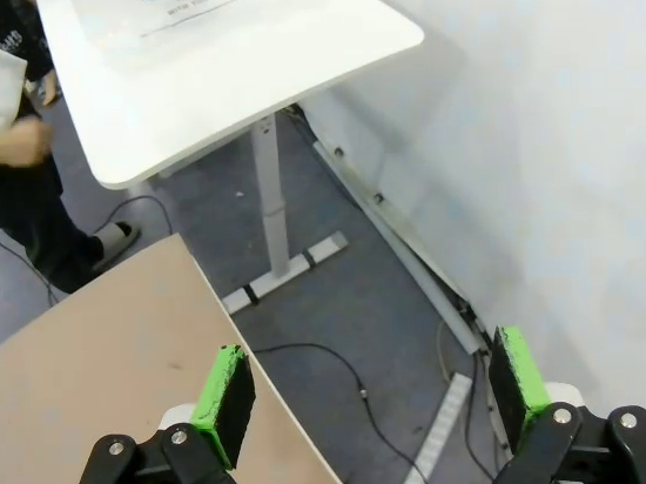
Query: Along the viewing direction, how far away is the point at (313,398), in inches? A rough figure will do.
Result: 45 in.
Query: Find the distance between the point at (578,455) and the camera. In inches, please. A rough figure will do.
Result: Looks like 3 in.
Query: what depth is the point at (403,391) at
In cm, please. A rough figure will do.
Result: Depth: 117 cm.
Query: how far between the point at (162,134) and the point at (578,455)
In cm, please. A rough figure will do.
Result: The distance is about 54 cm.
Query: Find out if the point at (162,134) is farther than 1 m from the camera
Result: No
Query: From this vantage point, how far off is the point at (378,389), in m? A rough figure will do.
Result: The point at (378,389) sits about 1.17 m away.
